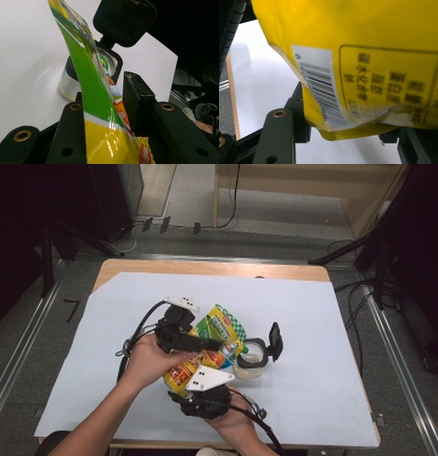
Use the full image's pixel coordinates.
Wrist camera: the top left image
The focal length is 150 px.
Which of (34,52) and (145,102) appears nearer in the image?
(145,102)

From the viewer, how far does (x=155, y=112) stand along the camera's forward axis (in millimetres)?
74

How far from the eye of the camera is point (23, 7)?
0.972 ft

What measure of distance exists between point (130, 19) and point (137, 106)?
15.5 cm

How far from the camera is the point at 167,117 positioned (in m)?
0.069

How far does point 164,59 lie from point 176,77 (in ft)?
3.712

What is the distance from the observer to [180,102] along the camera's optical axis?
140.9 cm

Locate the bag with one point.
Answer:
[96,95]

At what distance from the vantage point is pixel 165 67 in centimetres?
42.0

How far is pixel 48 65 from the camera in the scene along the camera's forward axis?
261mm

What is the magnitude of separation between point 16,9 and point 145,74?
31.8 centimetres

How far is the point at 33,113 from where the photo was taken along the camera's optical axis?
21.3cm

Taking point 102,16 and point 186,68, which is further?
point 186,68

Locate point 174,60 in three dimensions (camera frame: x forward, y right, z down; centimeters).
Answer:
(45.6, 19.2, -6.4)

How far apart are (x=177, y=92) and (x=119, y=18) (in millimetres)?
1405

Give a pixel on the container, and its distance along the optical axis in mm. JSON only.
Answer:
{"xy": [66, 85], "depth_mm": 215}

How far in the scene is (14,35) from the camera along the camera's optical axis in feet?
0.843

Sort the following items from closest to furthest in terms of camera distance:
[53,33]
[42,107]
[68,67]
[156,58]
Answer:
1. [68,67]
2. [42,107]
3. [53,33]
4. [156,58]

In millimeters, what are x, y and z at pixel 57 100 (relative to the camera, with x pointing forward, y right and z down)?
(240, -86, 31)
